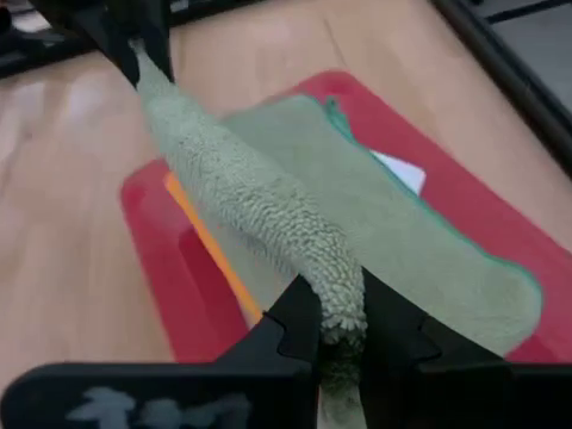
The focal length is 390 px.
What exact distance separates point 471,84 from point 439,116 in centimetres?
5.0

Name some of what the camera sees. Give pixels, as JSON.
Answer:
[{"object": "orange towel", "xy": [215, 252]}, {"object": "raised ridge", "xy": [235, 179]}]

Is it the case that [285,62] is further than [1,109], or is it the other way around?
[1,109]

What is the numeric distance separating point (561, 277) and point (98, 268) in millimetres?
330

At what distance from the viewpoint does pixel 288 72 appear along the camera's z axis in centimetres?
40.7

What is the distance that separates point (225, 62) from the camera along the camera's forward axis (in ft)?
1.451

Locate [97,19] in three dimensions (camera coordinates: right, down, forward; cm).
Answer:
(-9.4, -9.7, 19.3)

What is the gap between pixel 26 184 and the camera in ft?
1.288

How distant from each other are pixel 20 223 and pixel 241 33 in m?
0.318

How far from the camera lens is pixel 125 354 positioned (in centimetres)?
26.5

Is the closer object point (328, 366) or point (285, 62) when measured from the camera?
point (328, 366)

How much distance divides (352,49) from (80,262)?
333mm

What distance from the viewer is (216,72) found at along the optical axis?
436mm

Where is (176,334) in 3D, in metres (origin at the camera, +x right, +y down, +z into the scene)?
(-0.073, 0.080, 0.258)

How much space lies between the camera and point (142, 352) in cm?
26.3

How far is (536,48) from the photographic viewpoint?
1556 millimetres

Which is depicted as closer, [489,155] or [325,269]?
[325,269]

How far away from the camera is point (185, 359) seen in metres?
0.248
